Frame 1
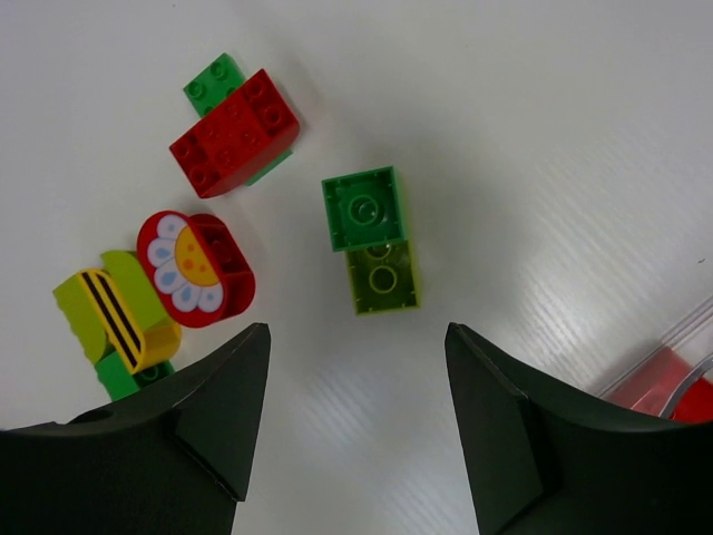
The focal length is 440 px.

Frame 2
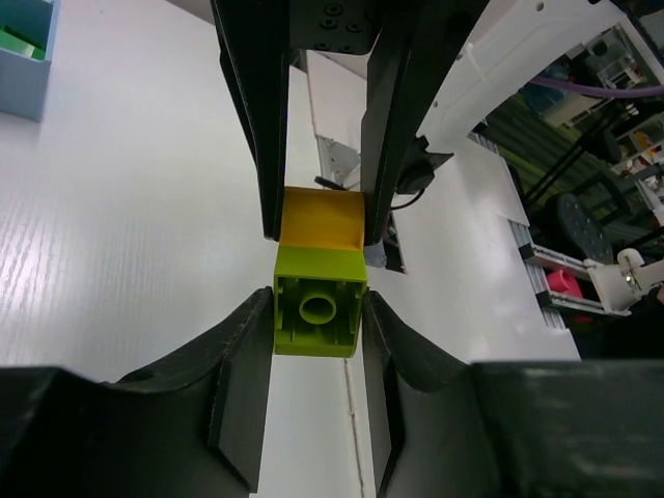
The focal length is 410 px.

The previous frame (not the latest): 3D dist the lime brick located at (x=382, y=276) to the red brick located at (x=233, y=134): 10 cm
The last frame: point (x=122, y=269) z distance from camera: 35 cm
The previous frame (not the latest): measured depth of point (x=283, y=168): 24 cm
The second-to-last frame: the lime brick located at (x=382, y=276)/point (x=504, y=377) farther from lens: The lime brick located at (x=382, y=276)
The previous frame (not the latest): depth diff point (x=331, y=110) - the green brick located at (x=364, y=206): 4 cm
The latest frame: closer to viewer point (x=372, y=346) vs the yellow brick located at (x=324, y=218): Point (x=372, y=346)
